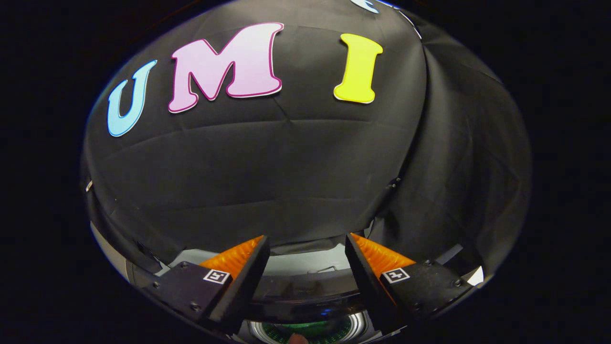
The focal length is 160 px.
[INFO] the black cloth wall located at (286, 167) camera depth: 50.1 centimeters
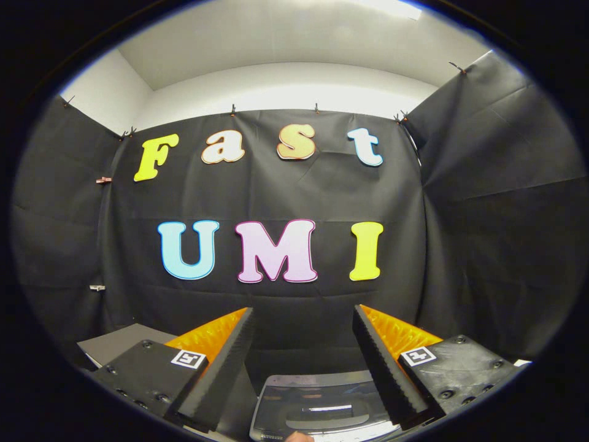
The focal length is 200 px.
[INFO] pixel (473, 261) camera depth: 54.1 centimeters
